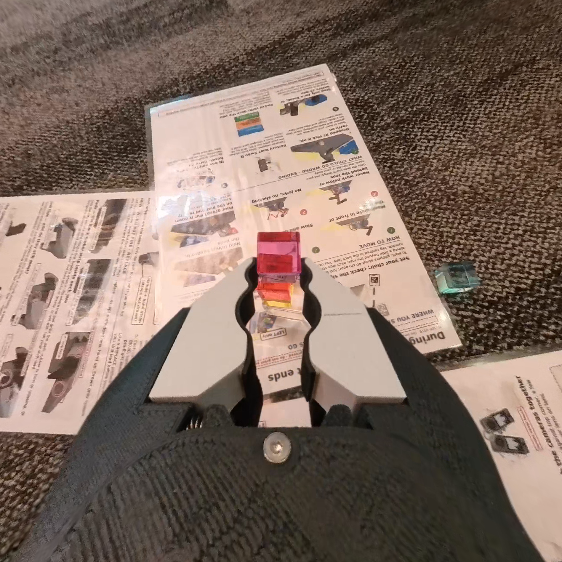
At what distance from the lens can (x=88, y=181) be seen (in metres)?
0.332

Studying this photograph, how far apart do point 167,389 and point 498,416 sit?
27.2cm

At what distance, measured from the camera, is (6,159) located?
361mm

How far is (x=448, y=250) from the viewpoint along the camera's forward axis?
25.8cm

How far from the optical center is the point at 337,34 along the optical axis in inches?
15.44

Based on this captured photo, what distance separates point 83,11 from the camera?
484 millimetres

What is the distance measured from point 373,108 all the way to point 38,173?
0.488 metres

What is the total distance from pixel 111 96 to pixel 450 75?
51.8 centimetres

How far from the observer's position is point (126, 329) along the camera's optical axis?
0.258 metres

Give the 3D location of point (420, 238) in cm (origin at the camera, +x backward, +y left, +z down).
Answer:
(-26.5, -15.6, -4.6)

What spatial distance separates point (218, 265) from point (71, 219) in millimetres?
216

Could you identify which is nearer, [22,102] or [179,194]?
[179,194]

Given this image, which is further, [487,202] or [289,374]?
[487,202]

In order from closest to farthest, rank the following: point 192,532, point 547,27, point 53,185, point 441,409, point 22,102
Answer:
1. point 192,532
2. point 441,409
3. point 53,185
4. point 547,27
5. point 22,102

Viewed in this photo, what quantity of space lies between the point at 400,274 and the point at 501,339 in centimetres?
10.5

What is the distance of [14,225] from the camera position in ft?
1.038

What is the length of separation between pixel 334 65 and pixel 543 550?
0.573 meters

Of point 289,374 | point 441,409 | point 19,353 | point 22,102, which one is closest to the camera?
point 441,409

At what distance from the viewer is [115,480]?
0.045m

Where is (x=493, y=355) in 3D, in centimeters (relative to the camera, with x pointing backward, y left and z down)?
(-22.1, -19.7, 6.9)

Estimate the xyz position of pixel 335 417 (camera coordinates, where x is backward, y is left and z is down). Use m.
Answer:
(-0.058, -0.014, 0.034)

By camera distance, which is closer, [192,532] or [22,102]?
[192,532]

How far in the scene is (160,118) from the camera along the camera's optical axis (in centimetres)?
36.1
